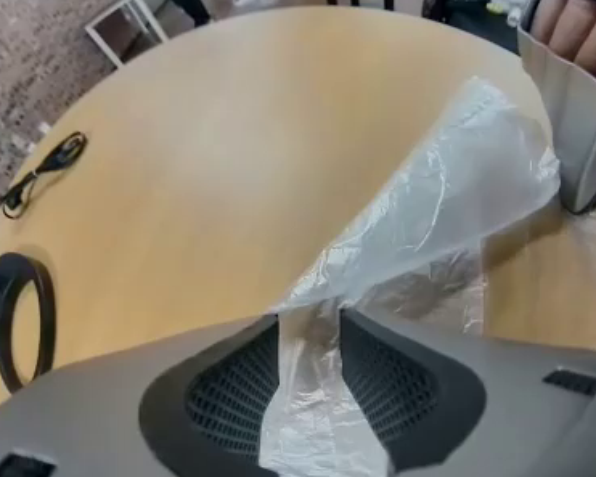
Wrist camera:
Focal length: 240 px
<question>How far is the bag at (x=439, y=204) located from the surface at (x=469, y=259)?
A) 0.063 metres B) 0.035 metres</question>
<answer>B</answer>
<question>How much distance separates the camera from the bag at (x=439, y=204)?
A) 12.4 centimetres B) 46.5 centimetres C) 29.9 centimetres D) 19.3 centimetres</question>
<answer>A</answer>
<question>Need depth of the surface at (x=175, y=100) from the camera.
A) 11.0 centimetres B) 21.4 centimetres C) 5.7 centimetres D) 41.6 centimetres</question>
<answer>B</answer>
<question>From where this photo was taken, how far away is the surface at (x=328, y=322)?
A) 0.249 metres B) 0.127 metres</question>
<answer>B</answer>
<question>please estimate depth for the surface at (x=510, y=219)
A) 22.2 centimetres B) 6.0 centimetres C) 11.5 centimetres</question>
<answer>C</answer>
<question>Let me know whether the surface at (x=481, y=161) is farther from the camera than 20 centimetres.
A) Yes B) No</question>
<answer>B</answer>
